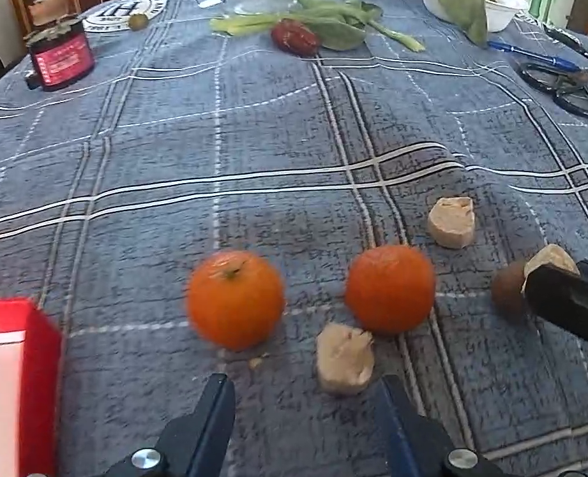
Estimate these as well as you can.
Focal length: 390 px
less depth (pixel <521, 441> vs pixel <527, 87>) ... Pixel <521, 441>.
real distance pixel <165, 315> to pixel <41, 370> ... 5.5 centimetres.
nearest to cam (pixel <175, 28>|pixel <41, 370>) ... Pixel <41, 370>.
